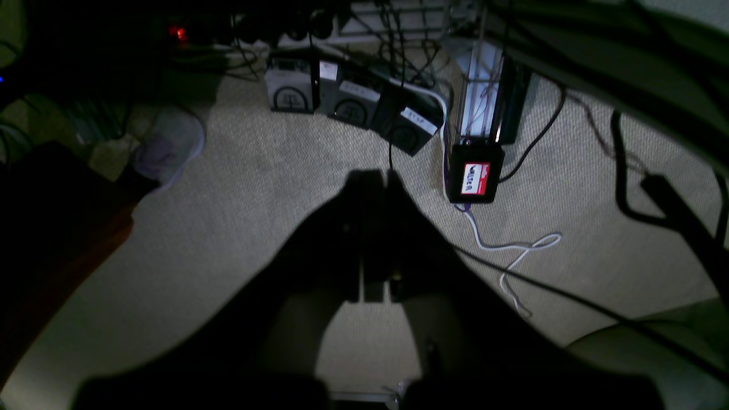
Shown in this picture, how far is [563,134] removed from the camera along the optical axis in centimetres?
65.1

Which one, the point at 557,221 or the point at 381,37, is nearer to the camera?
the point at 381,37

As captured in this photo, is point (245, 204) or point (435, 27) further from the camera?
point (245, 204)

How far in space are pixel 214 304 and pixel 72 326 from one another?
69.3 centimetres

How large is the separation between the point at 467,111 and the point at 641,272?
74.6 centimetres

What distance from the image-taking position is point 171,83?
0.62 meters

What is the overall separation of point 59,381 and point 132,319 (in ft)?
2.86

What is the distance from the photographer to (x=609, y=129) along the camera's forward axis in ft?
2.07

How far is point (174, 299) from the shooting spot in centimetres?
104.2

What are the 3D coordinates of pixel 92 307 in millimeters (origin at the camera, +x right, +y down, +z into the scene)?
(-1009, 361, 1110)

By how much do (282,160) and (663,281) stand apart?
1.08 m

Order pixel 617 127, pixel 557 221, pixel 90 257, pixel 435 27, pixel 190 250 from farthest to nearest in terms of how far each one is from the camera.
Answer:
pixel 190 250 → pixel 557 221 → pixel 617 127 → pixel 90 257 → pixel 435 27

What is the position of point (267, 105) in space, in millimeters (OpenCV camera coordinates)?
(-210, -211, 632)

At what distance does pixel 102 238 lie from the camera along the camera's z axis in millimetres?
507

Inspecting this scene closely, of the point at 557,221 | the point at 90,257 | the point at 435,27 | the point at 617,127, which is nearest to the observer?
the point at 435,27

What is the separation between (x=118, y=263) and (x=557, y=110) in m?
1.26

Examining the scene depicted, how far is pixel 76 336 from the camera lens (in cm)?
124.5

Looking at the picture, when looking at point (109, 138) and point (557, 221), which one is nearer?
point (109, 138)

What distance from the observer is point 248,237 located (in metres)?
0.84

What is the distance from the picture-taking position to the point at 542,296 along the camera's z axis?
2.985 feet

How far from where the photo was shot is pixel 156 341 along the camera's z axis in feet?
3.98

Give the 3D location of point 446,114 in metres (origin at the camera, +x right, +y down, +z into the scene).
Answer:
(0.142, -0.175, 0.576)

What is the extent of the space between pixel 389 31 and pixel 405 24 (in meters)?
0.02
